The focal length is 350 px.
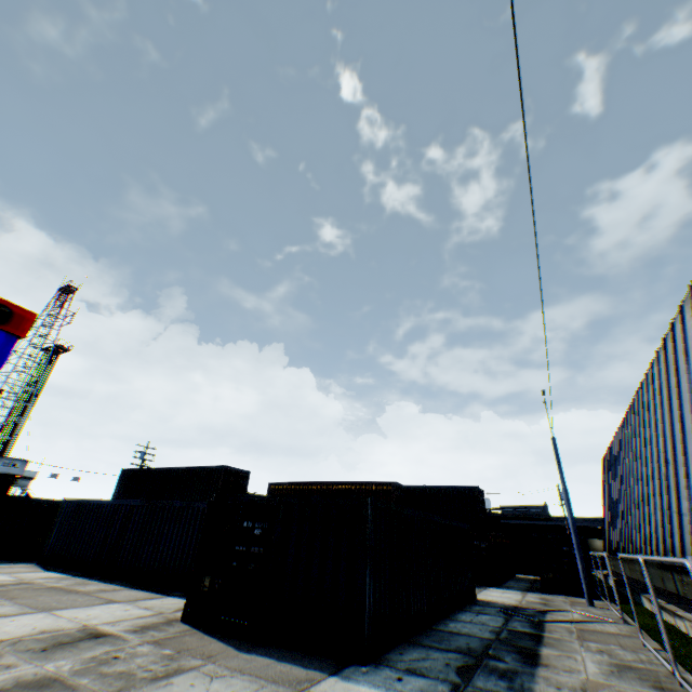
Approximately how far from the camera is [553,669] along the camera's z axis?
715 centimetres

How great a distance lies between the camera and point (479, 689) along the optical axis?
5941mm

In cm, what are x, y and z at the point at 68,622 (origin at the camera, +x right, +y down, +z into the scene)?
(-649, 646, 809)

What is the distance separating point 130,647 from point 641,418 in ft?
83.0

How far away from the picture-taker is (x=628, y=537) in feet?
76.1

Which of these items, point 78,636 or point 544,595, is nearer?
point 78,636

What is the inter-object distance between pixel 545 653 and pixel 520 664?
146 centimetres

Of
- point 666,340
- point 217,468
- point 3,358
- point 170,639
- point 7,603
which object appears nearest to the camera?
point 3,358

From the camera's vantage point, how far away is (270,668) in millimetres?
6203

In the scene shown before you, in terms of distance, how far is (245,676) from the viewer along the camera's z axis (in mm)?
5812

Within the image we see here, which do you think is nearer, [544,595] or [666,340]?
[666,340]

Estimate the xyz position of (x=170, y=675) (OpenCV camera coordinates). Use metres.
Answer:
(-2.87, 5.38, 5.66)

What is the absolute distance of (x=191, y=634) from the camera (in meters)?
7.85

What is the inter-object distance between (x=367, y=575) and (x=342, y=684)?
183 cm

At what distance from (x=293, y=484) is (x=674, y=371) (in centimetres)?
2669

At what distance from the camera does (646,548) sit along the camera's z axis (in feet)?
61.2

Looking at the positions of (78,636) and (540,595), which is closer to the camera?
(78,636)

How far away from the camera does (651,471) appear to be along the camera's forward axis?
1781cm

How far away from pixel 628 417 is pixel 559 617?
671 inches

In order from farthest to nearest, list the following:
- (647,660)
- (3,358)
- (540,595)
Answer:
(540,595) → (647,660) → (3,358)

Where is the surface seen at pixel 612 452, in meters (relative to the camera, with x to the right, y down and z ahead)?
(24.26, 9.70, 31.50)

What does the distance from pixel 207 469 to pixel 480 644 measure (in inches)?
851

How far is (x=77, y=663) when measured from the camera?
19.2 ft
